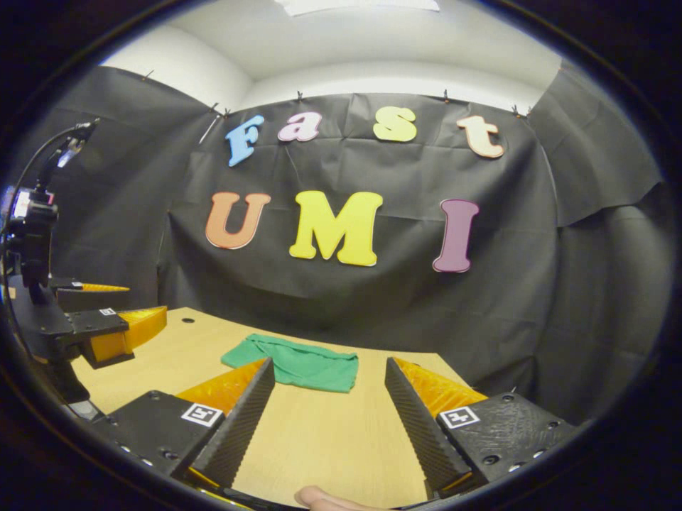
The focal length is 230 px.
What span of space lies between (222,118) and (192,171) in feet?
1.71

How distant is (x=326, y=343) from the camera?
2.875 ft

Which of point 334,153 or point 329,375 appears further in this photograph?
point 334,153

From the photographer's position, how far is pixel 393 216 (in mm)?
824

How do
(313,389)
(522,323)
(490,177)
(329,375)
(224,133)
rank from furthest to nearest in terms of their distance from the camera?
1. (224,133)
2. (490,177)
3. (522,323)
4. (329,375)
5. (313,389)

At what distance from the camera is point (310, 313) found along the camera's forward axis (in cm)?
88.0

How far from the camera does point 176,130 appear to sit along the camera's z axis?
855 mm

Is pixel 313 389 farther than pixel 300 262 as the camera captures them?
No

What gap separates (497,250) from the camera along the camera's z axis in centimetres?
71.7

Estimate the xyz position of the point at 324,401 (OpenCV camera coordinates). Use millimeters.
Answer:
(-35, 381, 423)

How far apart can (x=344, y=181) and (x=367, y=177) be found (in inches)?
3.84

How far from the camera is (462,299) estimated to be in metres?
0.76

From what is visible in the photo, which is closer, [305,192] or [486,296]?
[486,296]

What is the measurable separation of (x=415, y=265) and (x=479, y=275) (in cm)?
26.3

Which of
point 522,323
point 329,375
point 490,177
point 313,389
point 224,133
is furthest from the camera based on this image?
point 224,133

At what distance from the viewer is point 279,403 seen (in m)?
0.39

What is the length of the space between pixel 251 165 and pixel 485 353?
4.651 feet

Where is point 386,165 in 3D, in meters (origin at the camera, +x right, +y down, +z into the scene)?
(0.188, -0.420, 0.860)

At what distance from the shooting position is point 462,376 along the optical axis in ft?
2.25

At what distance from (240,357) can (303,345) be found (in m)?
0.25

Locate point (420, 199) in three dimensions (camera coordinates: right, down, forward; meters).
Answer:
(0.305, -0.245, 0.808)

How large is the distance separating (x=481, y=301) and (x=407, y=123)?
0.93 metres

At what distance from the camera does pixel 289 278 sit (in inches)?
35.03
